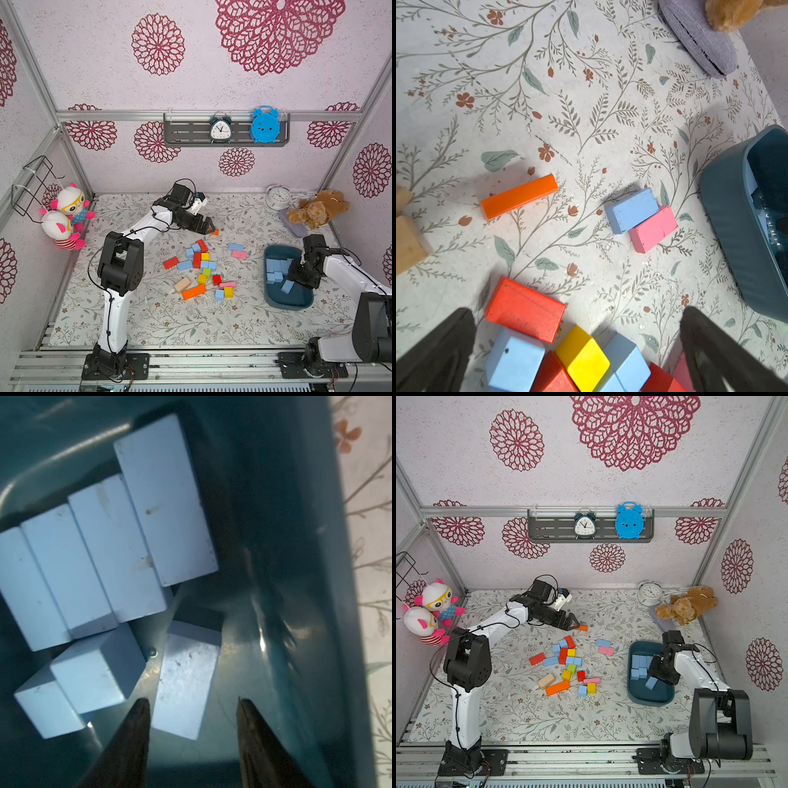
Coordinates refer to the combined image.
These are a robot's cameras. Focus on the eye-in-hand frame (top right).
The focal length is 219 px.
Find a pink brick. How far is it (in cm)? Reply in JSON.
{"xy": [654, 229], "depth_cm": 25.2}
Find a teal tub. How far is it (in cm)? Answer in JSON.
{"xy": [735, 238], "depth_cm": 29.0}
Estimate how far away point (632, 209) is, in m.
0.241
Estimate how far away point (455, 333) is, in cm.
8.2
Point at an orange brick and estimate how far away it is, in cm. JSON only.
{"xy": [518, 197], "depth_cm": 17.7}
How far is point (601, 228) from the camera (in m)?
0.239
